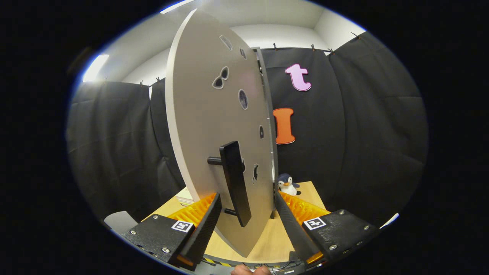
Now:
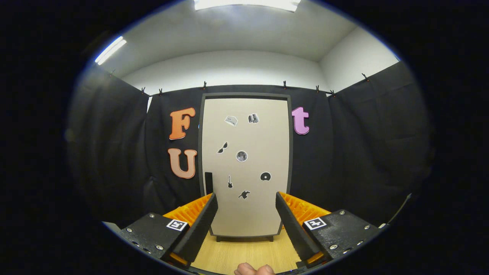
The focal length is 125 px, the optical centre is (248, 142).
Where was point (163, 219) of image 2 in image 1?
on the gripper
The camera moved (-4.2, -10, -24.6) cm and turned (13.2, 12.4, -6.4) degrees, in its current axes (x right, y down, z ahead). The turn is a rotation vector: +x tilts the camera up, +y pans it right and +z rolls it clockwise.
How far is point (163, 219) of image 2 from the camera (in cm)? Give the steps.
Same point in image 1: it moves with the camera, so can't triangulate
Depth by eye ≈ 6.5 cm
